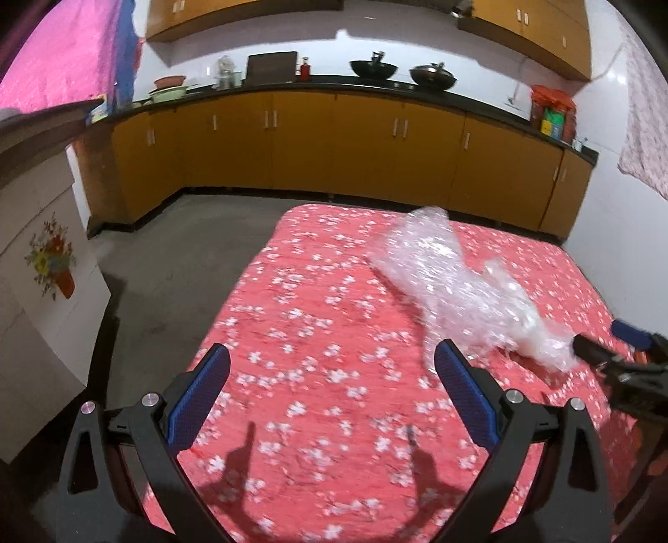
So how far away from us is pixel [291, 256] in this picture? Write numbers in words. Twenty-nine centimetres.
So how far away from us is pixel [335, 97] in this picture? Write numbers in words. One hundred nineteen centimetres.
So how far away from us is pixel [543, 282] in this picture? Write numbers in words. Twenty-eight centimetres.
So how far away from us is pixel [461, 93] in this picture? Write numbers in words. One hundred forty-two centimetres.
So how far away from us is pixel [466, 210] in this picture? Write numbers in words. One hundred forty-nine centimetres.
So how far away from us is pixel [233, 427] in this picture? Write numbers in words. Fourteen centimetres.
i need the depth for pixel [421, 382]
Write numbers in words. Seventeen centimetres.
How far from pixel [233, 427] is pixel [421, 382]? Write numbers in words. Fourteen centimetres.
